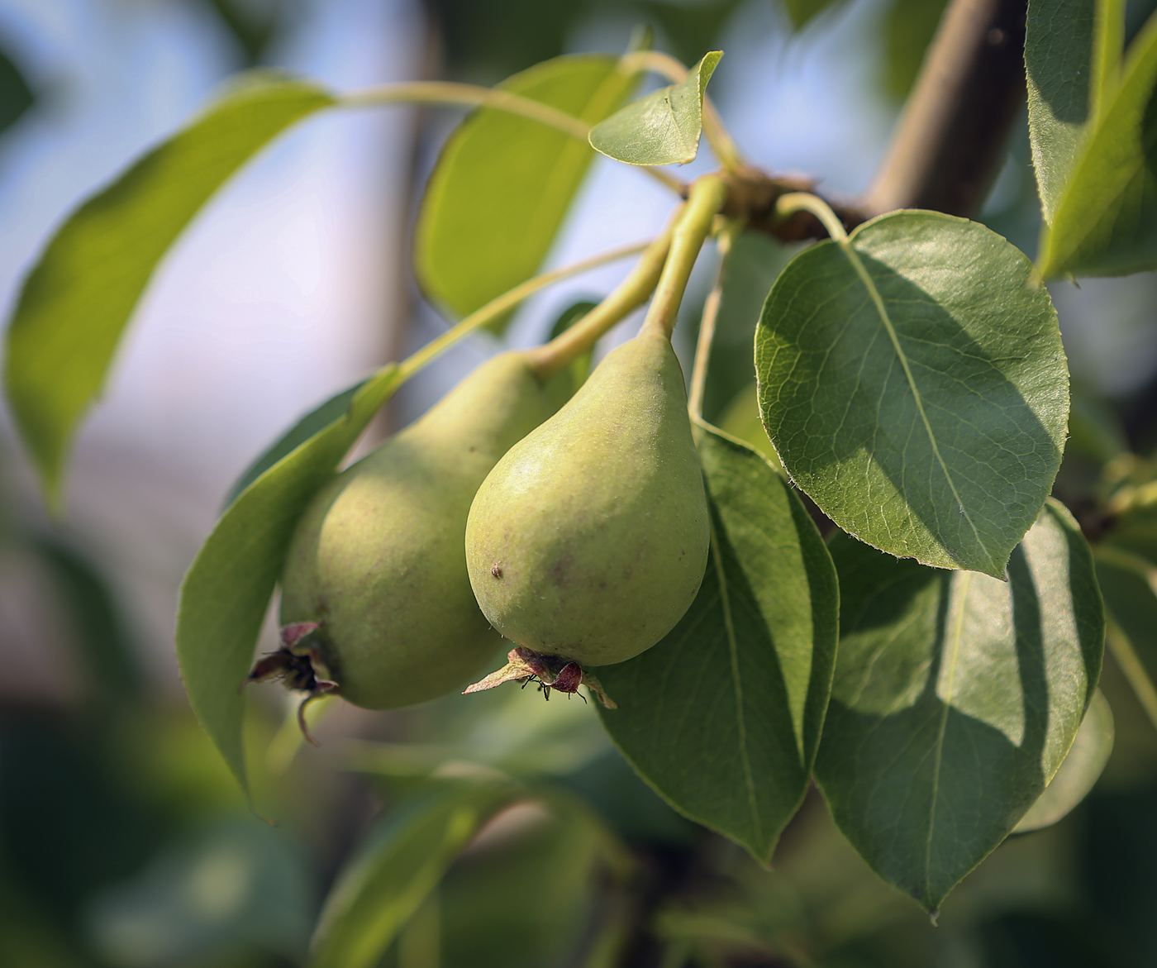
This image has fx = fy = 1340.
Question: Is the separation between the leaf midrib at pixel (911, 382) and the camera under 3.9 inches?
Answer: no

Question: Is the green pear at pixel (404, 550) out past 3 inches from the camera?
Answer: yes

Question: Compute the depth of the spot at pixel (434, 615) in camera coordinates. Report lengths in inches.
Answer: about 6.9 inches

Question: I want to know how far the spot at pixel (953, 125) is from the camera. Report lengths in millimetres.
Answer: about 227 millimetres

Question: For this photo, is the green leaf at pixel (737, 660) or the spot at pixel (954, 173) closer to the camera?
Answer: the green leaf at pixel (737, 660)

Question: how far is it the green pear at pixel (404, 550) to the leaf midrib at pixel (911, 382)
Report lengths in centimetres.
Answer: about 6.9 centimetres

